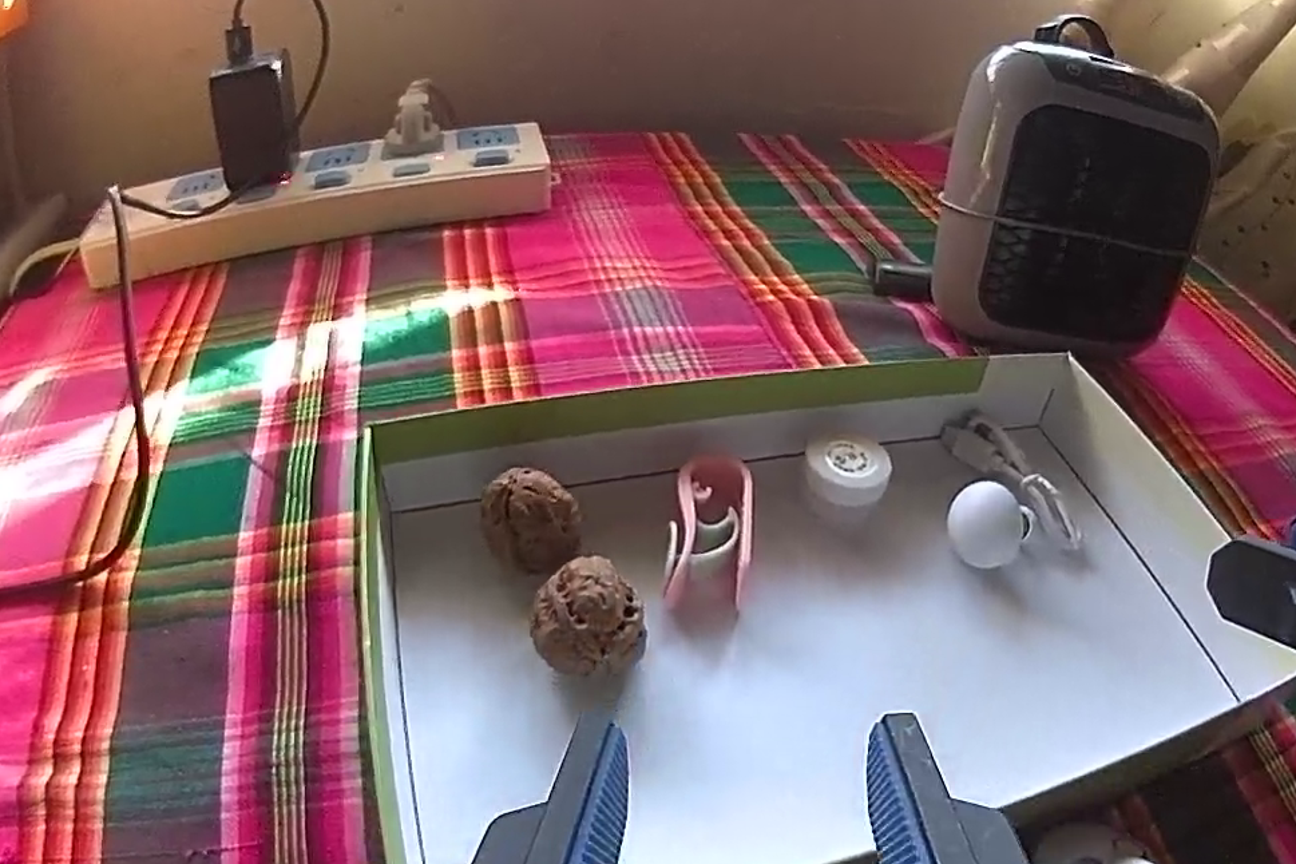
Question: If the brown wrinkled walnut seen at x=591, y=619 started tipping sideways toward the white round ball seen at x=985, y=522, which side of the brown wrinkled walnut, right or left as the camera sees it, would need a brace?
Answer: right

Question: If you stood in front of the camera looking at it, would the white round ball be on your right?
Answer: no

